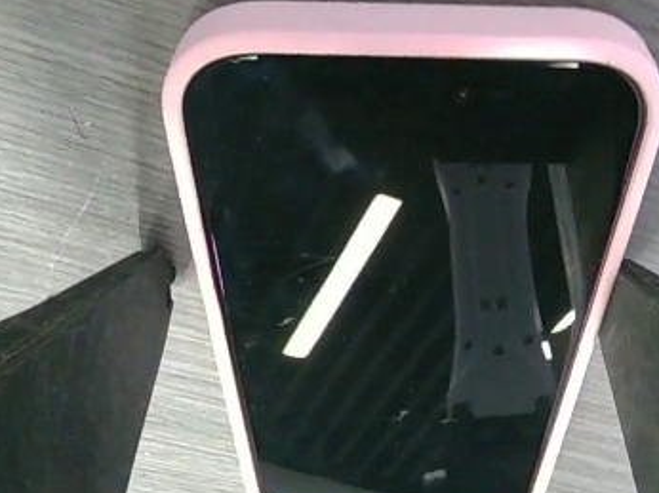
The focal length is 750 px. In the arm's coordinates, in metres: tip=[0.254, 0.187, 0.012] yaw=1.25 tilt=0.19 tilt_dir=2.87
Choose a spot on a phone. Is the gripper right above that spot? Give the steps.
Phone: pixel (412, 181)
Where the gripper would land: (377, 271)
Gap right in the image ≈ 0.006 m
Gap up in the image ≈ 0.034 m
Image right, in the arm's axes = (cos(yaw), sin(yaw)) = (cos(1.25), sin(1.25)) = (0.315, 0.949)
Image up, in the arm's axes = (-sin(yaw), cos(yaw)) = (-0.949, 0.315)
Move = gap right × image right + gap up × image up = 0.006 × (0.315, 0.949) + 0.034 × (-0.949, 0.315) = (-0.030, 0.016) m
New position = tip + move = (0.254, 0.187) + (-0.030, 0.016) = (0.224, 0.203) m
Distance to move = √((-0.030)² + 0.016²) = 0.034 m
Lined up (within 0.02 m)? 0.034 ≥ 0.02, so no
